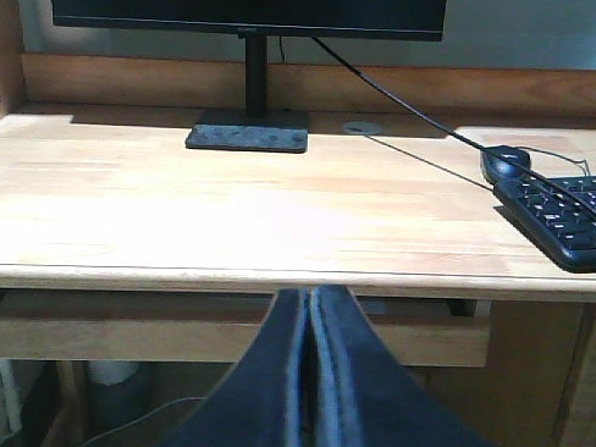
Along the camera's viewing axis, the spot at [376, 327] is 60.6 centimetres out.
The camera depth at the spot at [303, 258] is 59.5 centimetres.
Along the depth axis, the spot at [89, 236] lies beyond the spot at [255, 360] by 53.3 centimetres.
